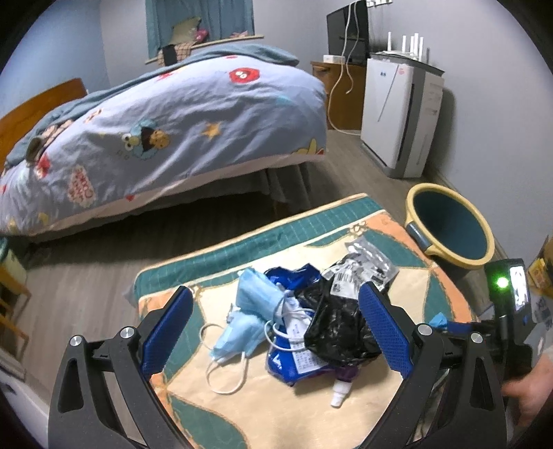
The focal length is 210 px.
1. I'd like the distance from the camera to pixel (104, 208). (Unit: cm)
54
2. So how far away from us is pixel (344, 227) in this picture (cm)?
40
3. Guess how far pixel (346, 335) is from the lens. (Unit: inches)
8
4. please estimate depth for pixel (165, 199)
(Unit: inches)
24
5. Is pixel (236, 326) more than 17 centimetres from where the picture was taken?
yes
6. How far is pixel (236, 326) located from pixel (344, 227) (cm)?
27
